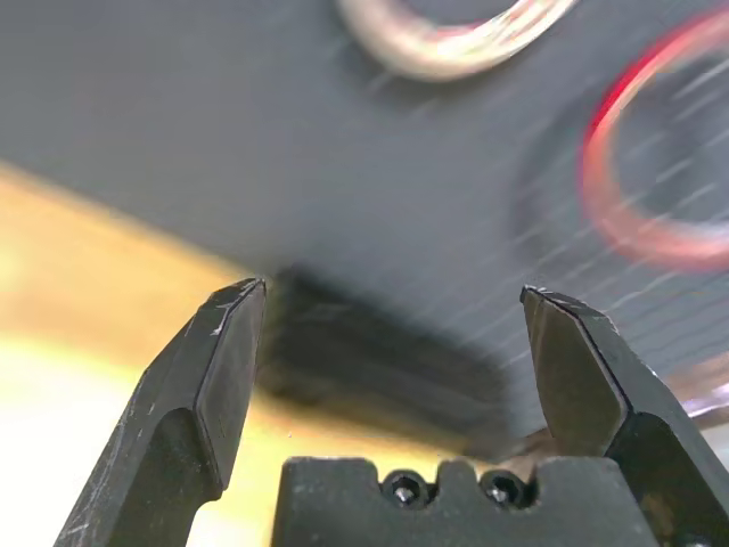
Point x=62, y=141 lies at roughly 9 in from the camera.
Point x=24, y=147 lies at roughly 9 in from the camera.
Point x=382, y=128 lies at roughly 9 in from the camera.
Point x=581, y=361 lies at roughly 4 in from the camera.
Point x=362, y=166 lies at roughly 9 in from the camera.
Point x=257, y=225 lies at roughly 11 in from the camera.
